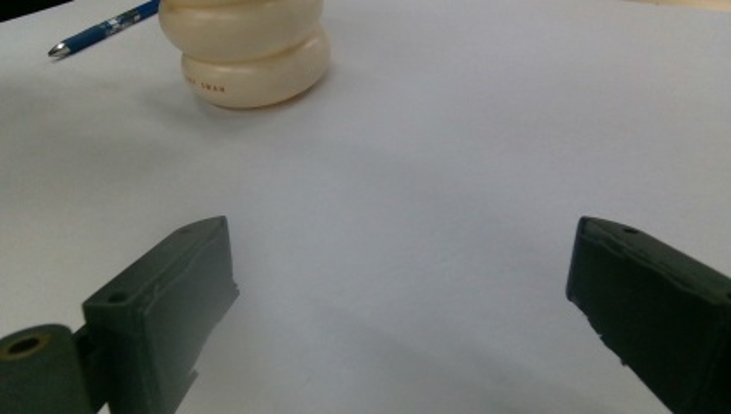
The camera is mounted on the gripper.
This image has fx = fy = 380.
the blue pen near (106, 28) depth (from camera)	360 millimeters
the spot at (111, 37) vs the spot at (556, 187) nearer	the spot at (556, 187)
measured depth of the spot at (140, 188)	202 millimeters
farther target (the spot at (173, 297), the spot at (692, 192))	the spot at (692, 192)
